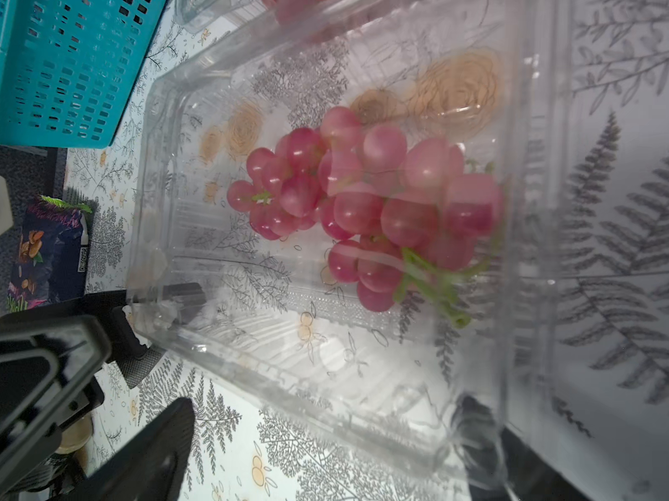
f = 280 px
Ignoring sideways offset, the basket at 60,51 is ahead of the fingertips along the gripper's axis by 255 mm.
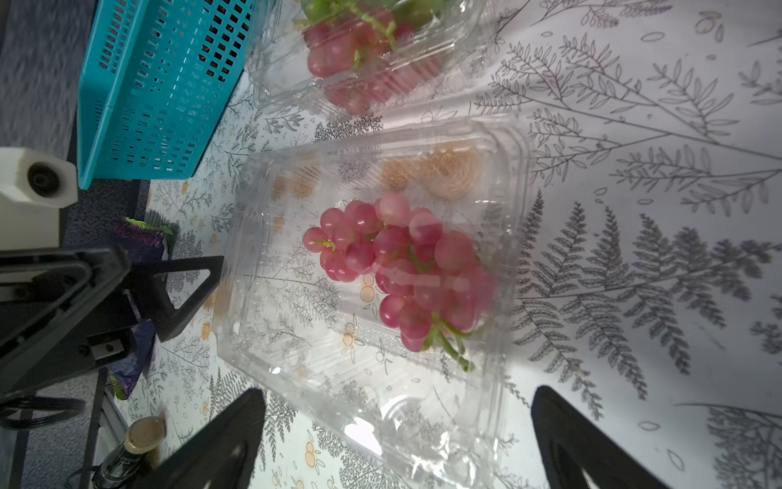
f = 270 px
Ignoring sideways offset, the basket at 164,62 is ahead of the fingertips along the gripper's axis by 281 mm.
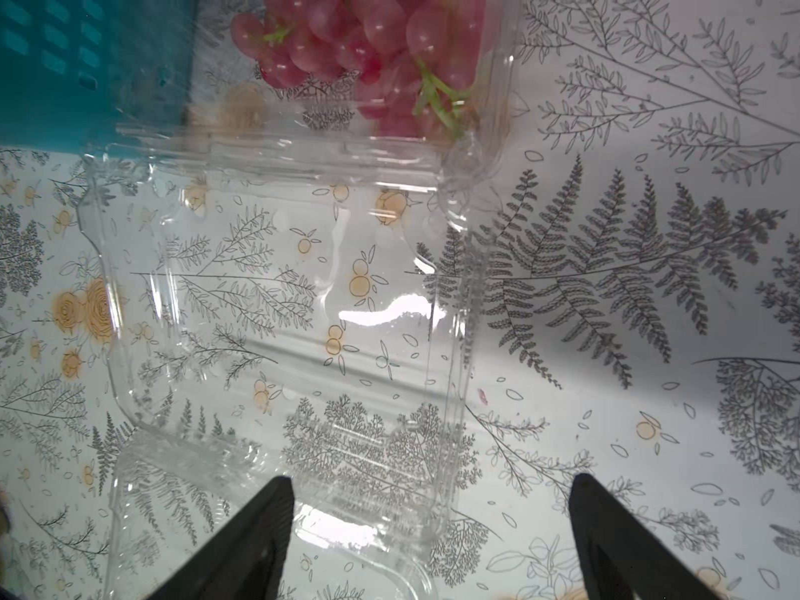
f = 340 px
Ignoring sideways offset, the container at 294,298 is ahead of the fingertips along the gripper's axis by 121 mm.
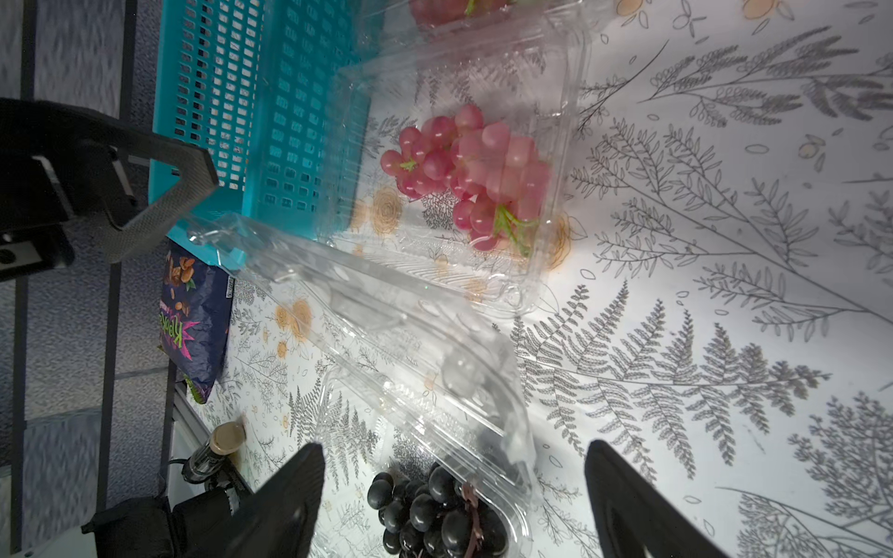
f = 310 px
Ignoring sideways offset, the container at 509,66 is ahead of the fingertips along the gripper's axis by 191 mm.
